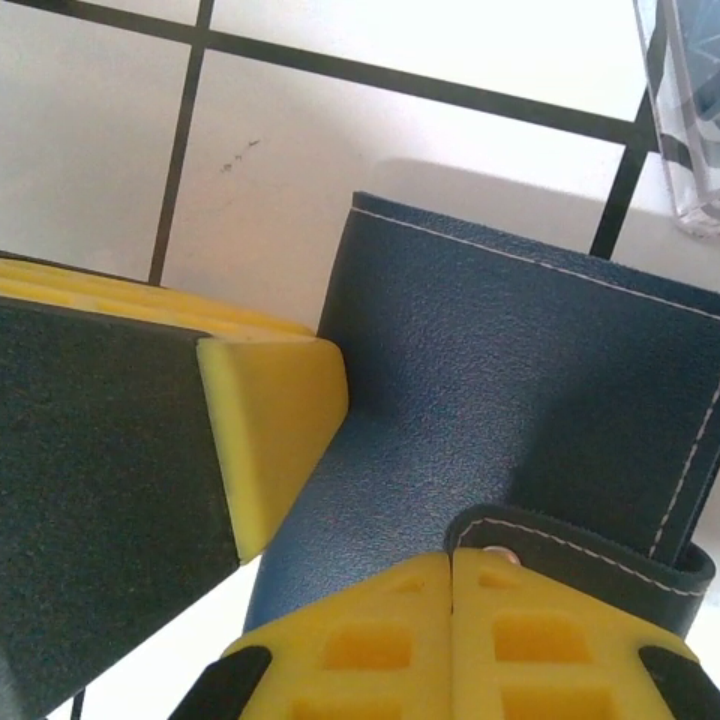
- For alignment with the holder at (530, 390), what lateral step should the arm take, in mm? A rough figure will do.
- 13 millimetres right
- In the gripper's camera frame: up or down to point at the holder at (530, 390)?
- up
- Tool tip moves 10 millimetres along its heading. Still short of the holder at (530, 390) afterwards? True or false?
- true
